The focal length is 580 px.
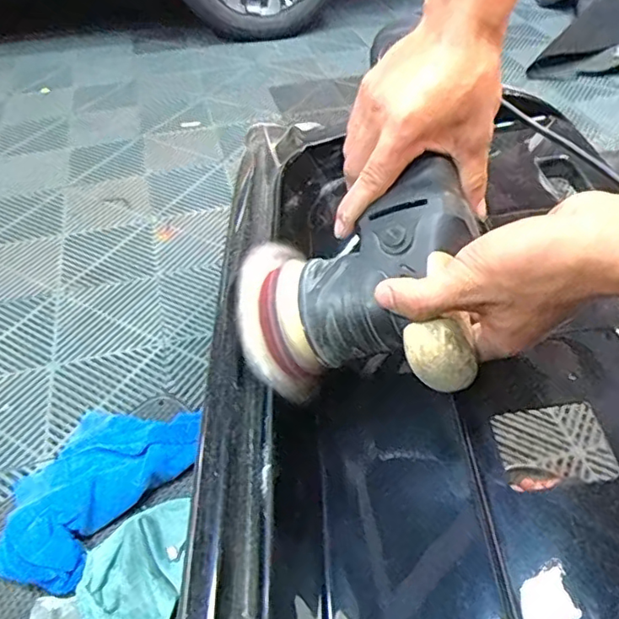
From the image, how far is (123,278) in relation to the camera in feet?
3.841

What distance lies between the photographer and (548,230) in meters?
0.283

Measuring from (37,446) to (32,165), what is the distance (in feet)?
2.676

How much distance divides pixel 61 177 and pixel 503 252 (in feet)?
4.332

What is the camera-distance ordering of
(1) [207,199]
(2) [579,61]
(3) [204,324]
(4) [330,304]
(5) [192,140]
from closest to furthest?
(4) [330,304] < (3) [204,324] < (1) [207,199] < (5) [192,140] < (2) [579,61]

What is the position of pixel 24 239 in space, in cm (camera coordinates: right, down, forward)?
(-61.2, -15.1, 124.6)

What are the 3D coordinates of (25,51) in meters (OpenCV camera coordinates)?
(-0.892, -0.810, 1.821)

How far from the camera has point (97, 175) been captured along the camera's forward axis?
139.6 cm

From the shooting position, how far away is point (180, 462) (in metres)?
0.836

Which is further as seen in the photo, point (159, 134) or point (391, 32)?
point (391, 32)

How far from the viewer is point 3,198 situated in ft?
4.352

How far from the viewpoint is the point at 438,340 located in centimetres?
31.9

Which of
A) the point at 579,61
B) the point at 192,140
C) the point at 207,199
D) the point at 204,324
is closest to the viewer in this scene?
the point at 204,324

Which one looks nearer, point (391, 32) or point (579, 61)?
point (579, 61)

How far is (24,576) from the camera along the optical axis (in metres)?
0.741

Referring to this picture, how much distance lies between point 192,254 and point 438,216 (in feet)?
2.984

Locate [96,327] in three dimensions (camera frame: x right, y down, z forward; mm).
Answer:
(-396, 34, 1077)

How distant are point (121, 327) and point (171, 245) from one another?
0.236m

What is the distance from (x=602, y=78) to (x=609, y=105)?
0.322 ft

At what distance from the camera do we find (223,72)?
1760 mm

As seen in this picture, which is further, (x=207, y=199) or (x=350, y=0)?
(x=350, y=0)

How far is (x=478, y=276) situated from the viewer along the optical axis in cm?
29.5

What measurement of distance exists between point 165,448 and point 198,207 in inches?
25.12
